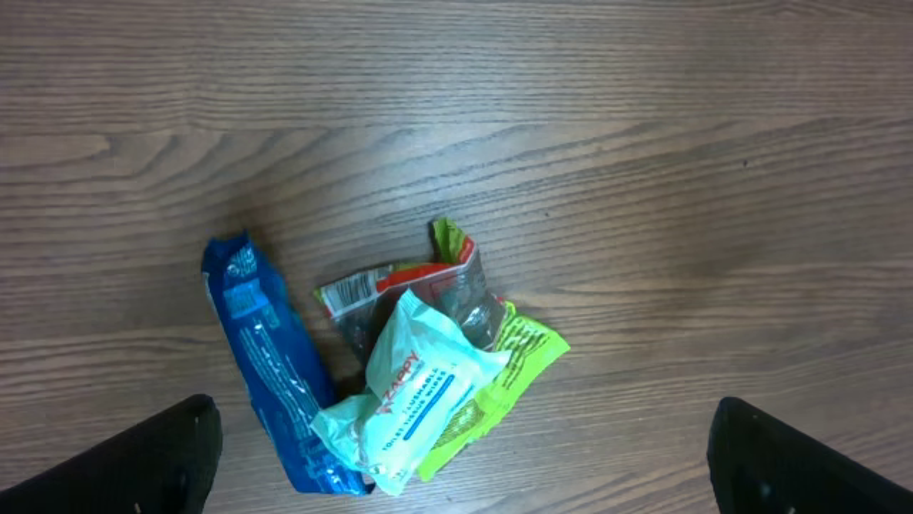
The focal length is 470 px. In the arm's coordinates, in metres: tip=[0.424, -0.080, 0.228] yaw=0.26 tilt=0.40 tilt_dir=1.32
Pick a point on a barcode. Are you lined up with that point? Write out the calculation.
Barcode: pixel (350, 291)
Going straight down, the gripper lands at: (390, 277)
Gap right in the picture ≈ -0.025 m
Gap up in the picture ≈ -0.012 m
Picture right, in the arm's axes = (cos(yaw), sin(yaw)) = (cos(0.26), sin(0.26)) = (0.966, 0.257)
Picture up, in the arm's axes = (-sin(yaw), cos(yaw)) = (-0.257, 0.966)
Move = gap right · picture right + gap up · picture up = -0.025 · (0.966, 0.257) + (-0.012) · (-0.257, 0.966) = (-0.021, -0.018) m
Goal = tip + move = (0.424, -0.080) + (-0.021, -0.018) = (0.403, -0.098) m
Distance to move = √((-0.021)² + (-0.018)²) = 0.028 m
Lined up (within 0.02 m)? 0.028 ≥ 0.02, so no
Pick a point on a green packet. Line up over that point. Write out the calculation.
Green packet: pixel (528, 337)
Going straight down, the gripper lands at: (390, 277)
Gap right in the picture ≈ 0.103 m
Gap up in the picture ≈ -0.050 m
Picture right, in the arm's axes = (cos(yaw), sin(yaw)) = (cos(0.26), sin(0.26)) = (0.966, 0.257)
Picture up, in the arm's axes = (-sin(yaw), cos(yaw)) = (-0.257, 0.966)
Move = gap right · picture right + gap up · picture up = 0.103 · (0.966, 0.257) + (-0.050) · (-0.257, 0.966) = (0.112, -0.022) m
Goal = tip + move = (0.424, -0.080) + (0.112, -0.022) = (0.536, -0.102) m
Distance to move = √(0.112² + (-0.022)²) = 0.114 m
Lined up before the move (within 0.02 m)? 0.114 ≥ 0.02, so no
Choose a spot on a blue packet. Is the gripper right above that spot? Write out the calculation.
Blue packet: pixel (287, 379)
Going straight down, the gripper lands at: (390, 277)
Gap right in the picture ≈ -0.063 m
Gap up in the picture ≈ -0.062 m
Picture right, in the arm's axes = (cos(yaw), sin(yaw)) = (cos(0.26), sin(0.26)) = (0.966, 0.257)
Picture up, in the arm's axes = (-sin(yaw), cos(yaw)) = (-0.257, 0.966)
Move = gap right · picture right + gap up · picture up = -0.063 · (0.966, 0.257) + (-0.062) · (-0.257, 0.966) = (-0.045, -0.076) m
Goal = tip + move = (0.424, -0.080) + (-0.045, -0.076) = (0.379, -0.156) m
Distance to move = √((-0.045)² + (-0.076)²) = 0.088 m
Lined up (within 0.02 m)? 0.088 ≥ 0.02, so no
